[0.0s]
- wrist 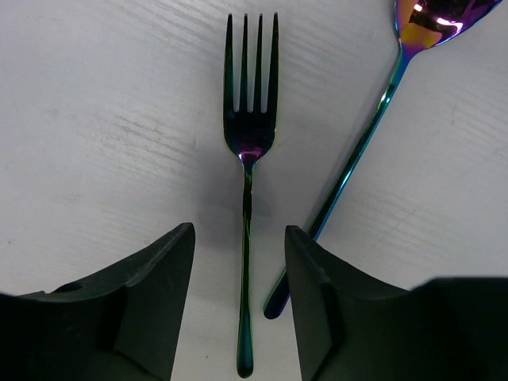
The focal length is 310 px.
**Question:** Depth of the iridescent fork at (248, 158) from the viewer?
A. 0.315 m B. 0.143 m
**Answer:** B

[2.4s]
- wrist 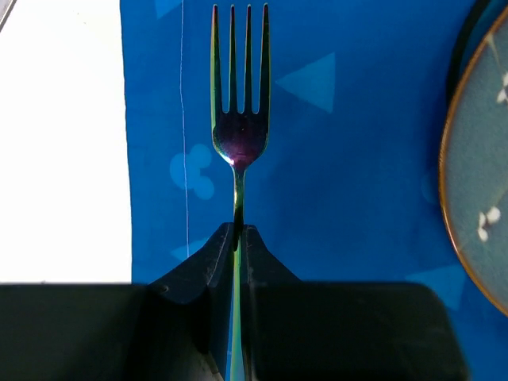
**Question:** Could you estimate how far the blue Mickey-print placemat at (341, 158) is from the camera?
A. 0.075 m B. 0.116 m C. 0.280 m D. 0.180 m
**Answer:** D

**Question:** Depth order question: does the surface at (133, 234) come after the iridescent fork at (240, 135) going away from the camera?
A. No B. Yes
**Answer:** B

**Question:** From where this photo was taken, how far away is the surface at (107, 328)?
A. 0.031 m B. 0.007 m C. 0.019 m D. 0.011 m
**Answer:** A

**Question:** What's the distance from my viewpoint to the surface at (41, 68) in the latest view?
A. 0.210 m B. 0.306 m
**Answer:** A

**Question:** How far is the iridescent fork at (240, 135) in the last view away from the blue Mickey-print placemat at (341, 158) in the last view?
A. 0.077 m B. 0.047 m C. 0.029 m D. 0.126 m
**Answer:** A

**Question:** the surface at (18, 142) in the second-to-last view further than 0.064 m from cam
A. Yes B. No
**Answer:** A

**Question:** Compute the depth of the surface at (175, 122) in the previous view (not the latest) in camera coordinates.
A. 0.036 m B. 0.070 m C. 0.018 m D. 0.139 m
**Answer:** D

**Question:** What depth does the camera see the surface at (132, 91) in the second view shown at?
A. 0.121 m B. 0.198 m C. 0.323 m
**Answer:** B

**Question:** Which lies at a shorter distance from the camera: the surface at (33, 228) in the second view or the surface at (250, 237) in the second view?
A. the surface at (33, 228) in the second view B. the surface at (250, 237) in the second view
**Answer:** B

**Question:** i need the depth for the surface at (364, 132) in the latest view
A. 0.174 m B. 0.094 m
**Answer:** A

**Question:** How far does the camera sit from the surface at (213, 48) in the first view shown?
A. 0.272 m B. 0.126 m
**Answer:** B

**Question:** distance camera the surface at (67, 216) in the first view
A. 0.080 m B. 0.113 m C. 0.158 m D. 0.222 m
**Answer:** C

